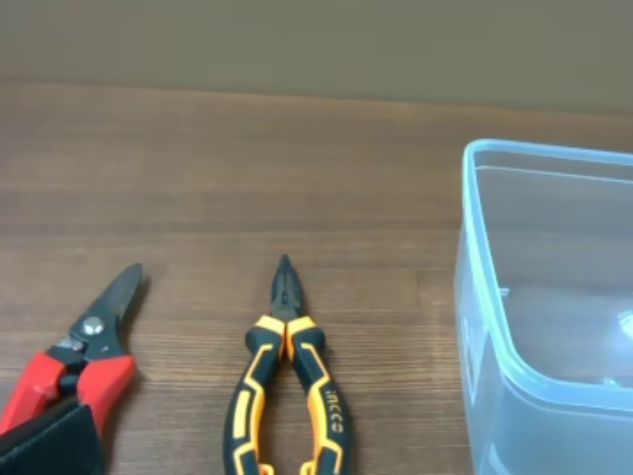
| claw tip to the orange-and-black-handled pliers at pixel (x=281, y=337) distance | 9 inches |
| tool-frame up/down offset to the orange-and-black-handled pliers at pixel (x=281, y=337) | down: 5 inches |
